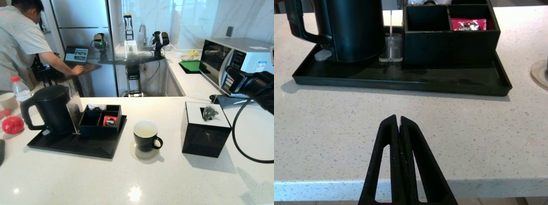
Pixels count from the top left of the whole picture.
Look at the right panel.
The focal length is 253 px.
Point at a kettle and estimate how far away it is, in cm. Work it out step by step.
Pixel: (353, 26)
Edges: (290, 29), (384, 29)
Apparent size = 384 - 290 = 94 px
Physical size: about 16.7 cm
Distance from the camera = focal length * physical size / apparent size = 253 * 16.7 / 94 = 44.9 cm
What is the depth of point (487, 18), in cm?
48.7
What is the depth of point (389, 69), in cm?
47.7
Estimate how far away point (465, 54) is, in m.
0.47
